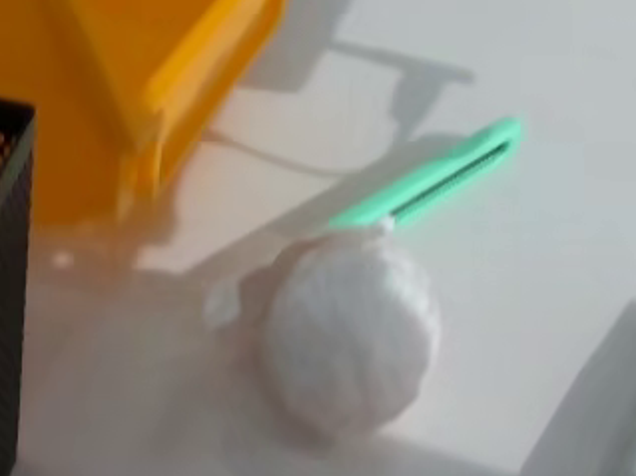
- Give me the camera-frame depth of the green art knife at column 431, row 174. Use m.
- approx. 0.396 metres
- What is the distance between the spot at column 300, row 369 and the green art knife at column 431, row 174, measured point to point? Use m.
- approx. 0.106 metres
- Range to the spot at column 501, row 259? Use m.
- approx. 0.395 metres
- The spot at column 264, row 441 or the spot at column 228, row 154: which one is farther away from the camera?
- the spot at column 228, row 154
